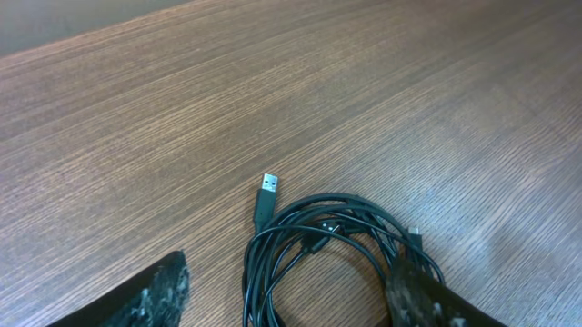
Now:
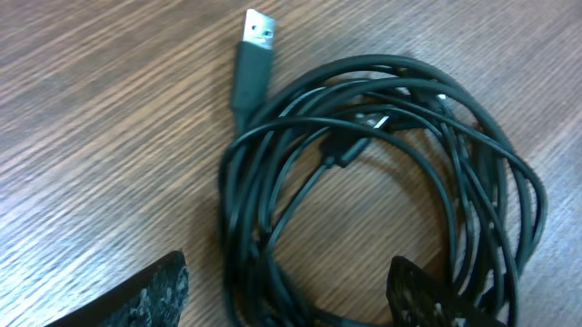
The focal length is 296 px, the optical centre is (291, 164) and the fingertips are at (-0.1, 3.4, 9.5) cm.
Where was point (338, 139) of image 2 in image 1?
[311, 238]
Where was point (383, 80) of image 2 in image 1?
[336, 205]
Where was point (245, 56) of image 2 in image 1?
[261, 195]
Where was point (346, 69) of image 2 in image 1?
[315, 200]
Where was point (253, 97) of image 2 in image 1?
[265, 216]
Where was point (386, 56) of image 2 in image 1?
[337, 193]
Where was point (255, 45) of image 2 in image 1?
[267, 190]
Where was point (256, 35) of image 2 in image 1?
[268, 185]
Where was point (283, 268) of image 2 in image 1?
[279, 314]
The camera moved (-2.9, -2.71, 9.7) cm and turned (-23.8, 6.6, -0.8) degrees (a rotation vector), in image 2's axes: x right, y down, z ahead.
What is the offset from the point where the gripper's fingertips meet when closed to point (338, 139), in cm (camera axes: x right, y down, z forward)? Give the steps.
Same point in image 1: (311, 238)
Lens distortion: small
Without the rotation = (311, 238) rotated by (23.8, -6.6, 0.8) degrees = (276, 113)
Parallax in x = 276 - 338 = -62 px
Pixels from centre = 276 - 291 = -15 px
Depth = (focal length * move right - pixels from centre * move ahead) / parallax = (296 * (-2.9) - (-15) * 9.7) / (-62) = (-858.4 - (-145.5)) / (-62) = -712.9 / (-62) = 11.5 cm
Right of the camera = (x - centre x) * depth / focal length = (338 - 291) * 11.5 / 296 = 1.8 cm
Down from the camera = (y - centre y) * depth / focal length = (139 - 164) * 11.5 / 296 = -1.0 cm
Offset = (right, down, depth) - fingertips = (1.8, -1.0, 11.5) - (-0.1, 3.4, 9.5) = (1.9, -4.4, 2.0) cm
Between the fingers? no
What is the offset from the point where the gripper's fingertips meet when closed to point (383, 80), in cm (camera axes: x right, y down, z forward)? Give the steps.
Same point in image 1: (336, 205)
Lens distortion: small
Without the rotation = (336, 205) rotated by (23.8, -6.6, 0.8) degrees = (302, 80)
Parallax in x = 302 - 383 = -81 px
Pixels from centre = 302 - 291 = 11 px
Depth = (focal length * move right - pixels from centre * move ahead) / parallax = (296 * (-2.9) - 11 * 9.7) / (-81) = (-858.4 - 106.7) / (-81) = -965.1 / (-81) = 11.9 cm
Right of the camera = (x - centre x) * depth / focal length = (383 - 291) * 11.9 / 296 = 3.7 cm
Down from the camera = (y - centre y) * depth / focal length = (80 - 164) * 11.9 / 296 = -3.4 cm
Offset = (right, down, depth) - fingertips = (3.7, -3.4, 11.9) - (-0.1, 3.4, 9.5) = (3.8, -6.8, 2.4) cm
Between the fingers? no
